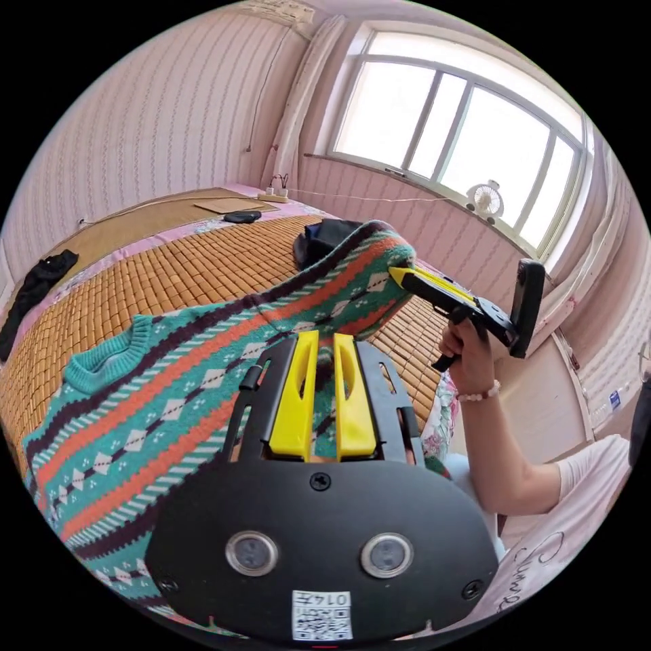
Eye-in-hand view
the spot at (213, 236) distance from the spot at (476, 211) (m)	1.74
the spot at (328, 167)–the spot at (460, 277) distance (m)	1.65
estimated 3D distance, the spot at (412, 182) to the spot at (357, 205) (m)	0.56
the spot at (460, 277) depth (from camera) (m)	1.36
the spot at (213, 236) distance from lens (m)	0.61
